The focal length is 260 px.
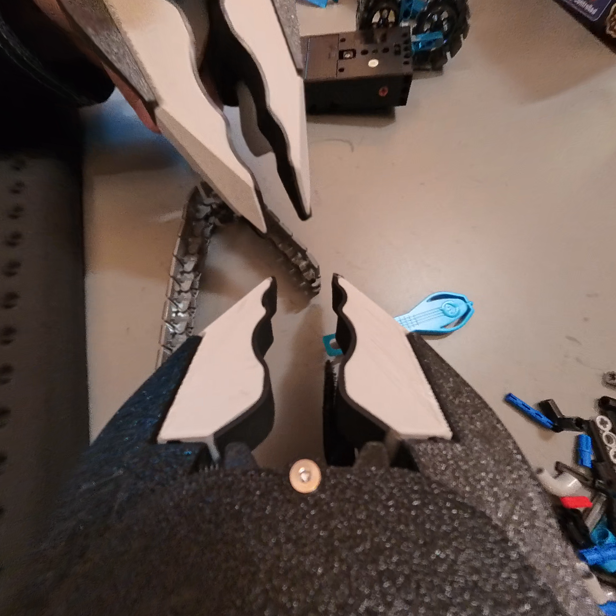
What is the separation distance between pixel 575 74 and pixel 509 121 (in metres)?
0.099

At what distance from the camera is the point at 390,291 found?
0.175m

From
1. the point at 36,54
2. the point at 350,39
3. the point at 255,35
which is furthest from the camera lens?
the point at 350,39

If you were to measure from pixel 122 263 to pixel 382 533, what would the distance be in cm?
20.8

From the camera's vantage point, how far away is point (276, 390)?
0.507 feet

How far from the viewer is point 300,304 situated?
0.172 meters

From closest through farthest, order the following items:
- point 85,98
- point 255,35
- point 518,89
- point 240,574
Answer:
point 240,574 < point 255,35 < point 85,98 < point 518,89

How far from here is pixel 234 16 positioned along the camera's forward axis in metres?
0.112

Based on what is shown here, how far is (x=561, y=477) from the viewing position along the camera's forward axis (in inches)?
5.29

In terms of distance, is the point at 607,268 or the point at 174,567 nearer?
the point at 174,567

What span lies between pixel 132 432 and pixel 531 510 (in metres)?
0.086

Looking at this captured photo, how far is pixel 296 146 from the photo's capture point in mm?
129

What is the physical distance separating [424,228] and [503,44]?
0.245 m

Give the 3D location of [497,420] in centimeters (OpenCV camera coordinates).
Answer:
(4.7, 2.8, 6.6)

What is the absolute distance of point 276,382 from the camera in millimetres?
156

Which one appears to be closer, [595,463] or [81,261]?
[595,463]

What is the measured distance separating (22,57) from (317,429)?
281mm

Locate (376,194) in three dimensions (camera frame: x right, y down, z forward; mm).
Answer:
(53, -87, 202)

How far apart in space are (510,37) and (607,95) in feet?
0.360

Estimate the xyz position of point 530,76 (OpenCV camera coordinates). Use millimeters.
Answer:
(208, -218, 246)

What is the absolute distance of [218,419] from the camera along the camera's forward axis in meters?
0.066

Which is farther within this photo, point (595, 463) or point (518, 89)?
point (518, 89)

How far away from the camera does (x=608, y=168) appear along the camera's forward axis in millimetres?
208
